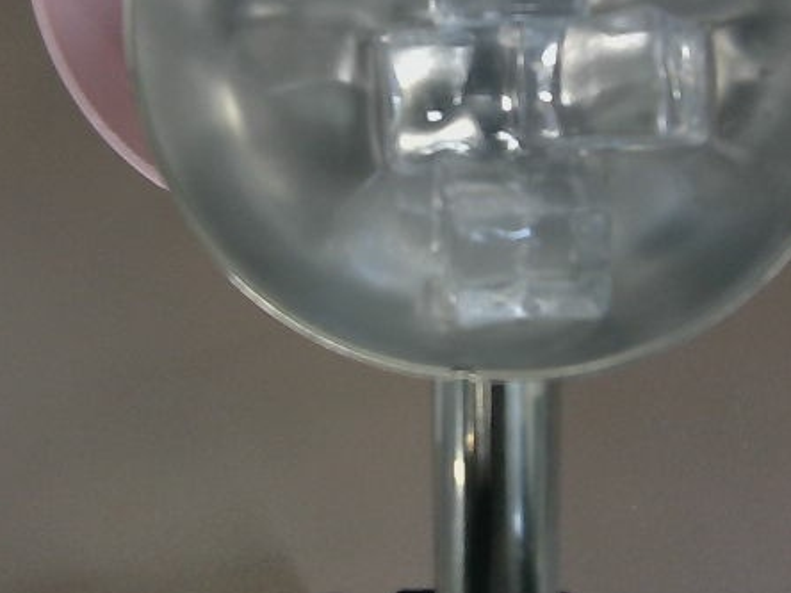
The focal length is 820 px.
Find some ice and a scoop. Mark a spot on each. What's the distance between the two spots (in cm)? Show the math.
Ice: at (521, 228), depth ~ 10.5 cm
Scoop: at (414, 81), depth ~ 11.1 cm
Offset in the image plane ~ 2.4 cm
Depth offset = 11.1 - 10.5 = 0.6 cm
Distance = sqrt(offset in the image plane**2 + depth offset**2) = sqrt(2.4**2 + 0.6**2) = 2.5 cm
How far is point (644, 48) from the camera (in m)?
0.110
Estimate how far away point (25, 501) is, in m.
0.351
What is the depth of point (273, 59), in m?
0.111
